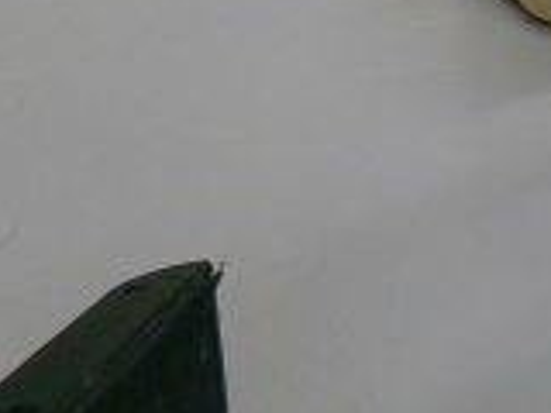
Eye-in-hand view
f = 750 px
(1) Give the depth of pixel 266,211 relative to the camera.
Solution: ~9.3 inches
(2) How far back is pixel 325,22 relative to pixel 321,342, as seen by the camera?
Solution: ~4.2 inches
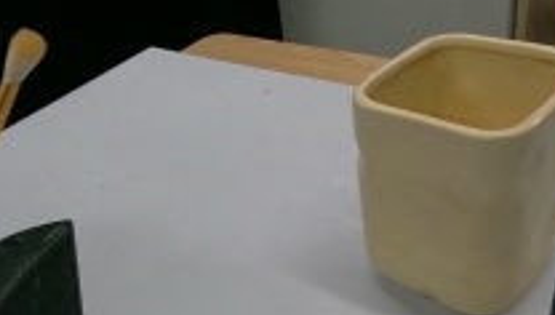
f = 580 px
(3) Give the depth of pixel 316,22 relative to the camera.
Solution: ~72.5 inches
